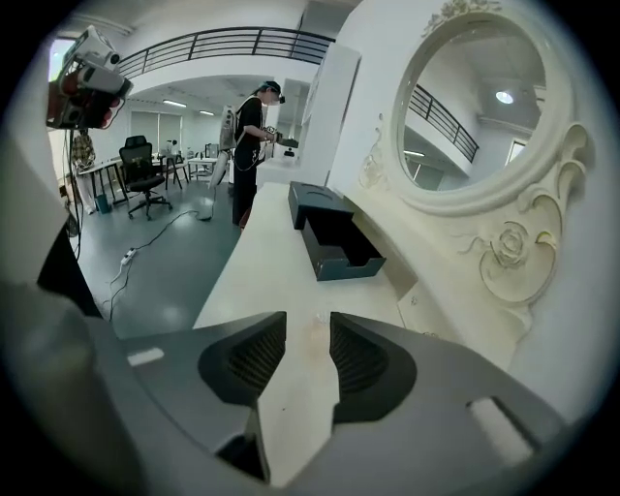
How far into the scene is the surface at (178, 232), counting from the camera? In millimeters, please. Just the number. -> 1452
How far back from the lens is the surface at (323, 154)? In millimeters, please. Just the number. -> 1196
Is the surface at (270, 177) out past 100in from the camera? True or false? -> false
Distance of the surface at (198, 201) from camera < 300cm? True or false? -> true
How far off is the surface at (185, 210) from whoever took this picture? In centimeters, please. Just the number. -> 187
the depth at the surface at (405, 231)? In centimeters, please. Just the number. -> 33
